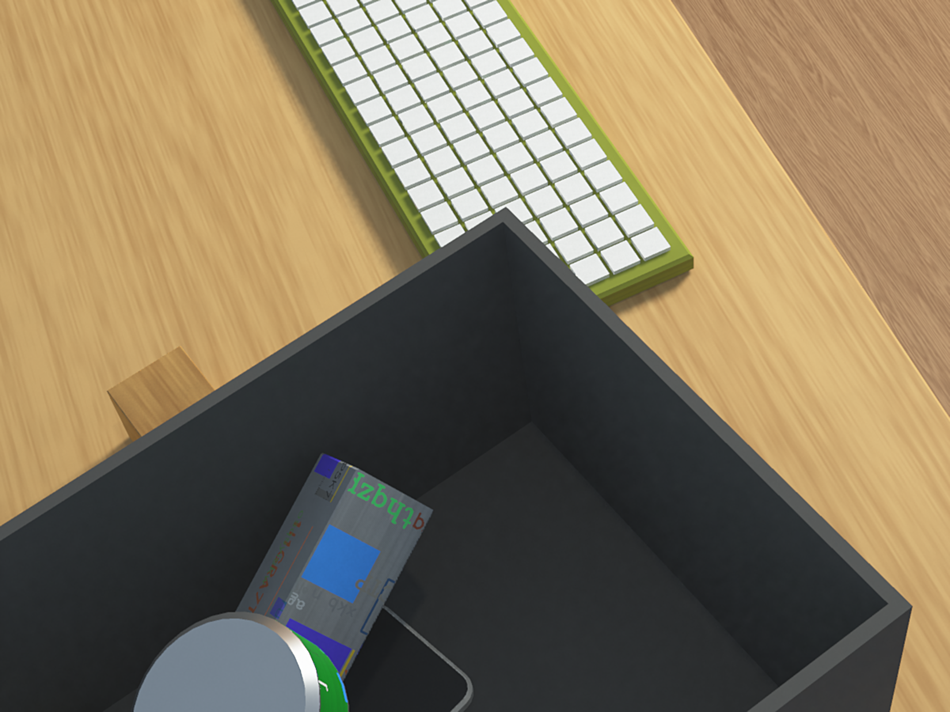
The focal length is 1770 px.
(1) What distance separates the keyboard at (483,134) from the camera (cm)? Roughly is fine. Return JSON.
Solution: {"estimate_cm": 104}
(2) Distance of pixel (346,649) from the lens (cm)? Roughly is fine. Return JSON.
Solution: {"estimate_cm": 78}
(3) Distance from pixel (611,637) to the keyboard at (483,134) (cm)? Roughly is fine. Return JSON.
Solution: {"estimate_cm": 33}
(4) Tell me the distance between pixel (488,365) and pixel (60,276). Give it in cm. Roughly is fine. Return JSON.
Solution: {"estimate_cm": 30}
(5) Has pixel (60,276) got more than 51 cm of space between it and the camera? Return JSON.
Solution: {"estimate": true}
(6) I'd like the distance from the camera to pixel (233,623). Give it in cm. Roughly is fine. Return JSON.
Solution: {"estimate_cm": 71}
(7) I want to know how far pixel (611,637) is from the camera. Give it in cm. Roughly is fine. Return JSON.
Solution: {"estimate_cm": 86}
